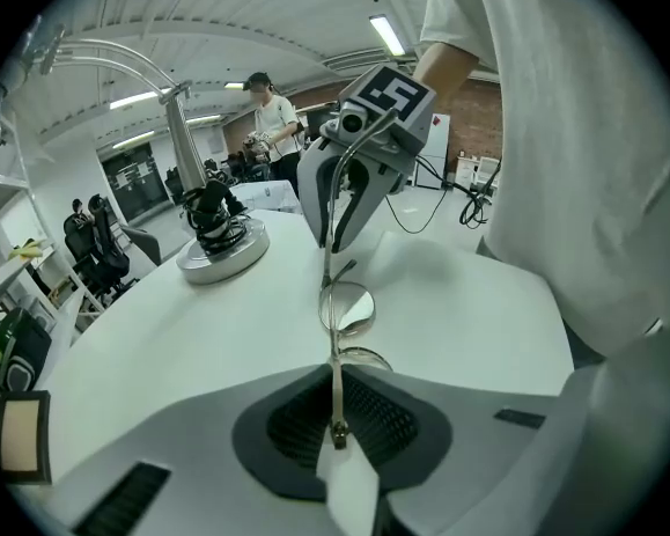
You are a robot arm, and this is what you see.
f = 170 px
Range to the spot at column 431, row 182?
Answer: The distance between the lens and the spot at column 431, row 182 is 341.3 cm.
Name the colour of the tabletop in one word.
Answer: White
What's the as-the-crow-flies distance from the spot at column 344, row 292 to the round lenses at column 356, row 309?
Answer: In the real scene, the spot at column 344, row 292 and the round lenses at column 356, row 309 are separated by 2.6 cm, point to point.
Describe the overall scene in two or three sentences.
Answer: A gripper holds a pair of thin-framed glasses over a table, with a second gripper close by and someone in a light top standing at the right. A metal stand with a round base is on the table. Behind it is a bright indoor workspace with office chairs, ceiling lights, a brick wall and another person wearing a cap.
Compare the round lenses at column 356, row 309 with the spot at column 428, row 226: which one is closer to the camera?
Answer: From the camera's viewpoint, the closer of the round lenses at column 356, row 309 and the spot at column 428, row 226 is the round lenses at column 356, row 309.
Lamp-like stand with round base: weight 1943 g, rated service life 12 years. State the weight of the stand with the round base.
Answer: 1943 g
